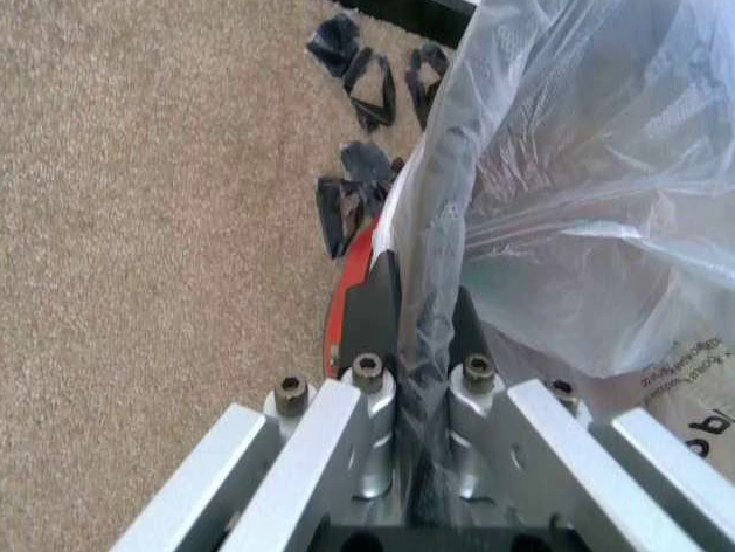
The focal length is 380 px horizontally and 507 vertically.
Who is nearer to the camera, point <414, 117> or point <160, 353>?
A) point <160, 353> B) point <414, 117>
A) point <160, 353>
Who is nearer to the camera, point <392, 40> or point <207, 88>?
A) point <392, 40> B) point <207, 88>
B) point <207, 88>
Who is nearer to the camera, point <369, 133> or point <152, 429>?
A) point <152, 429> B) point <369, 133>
A) point <152, 429>
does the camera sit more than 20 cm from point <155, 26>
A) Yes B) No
A) Yes
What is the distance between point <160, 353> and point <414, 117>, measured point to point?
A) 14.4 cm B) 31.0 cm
B) 31.0 cm
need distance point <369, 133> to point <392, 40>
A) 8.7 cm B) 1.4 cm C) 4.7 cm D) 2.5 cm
A) 8.7 cm
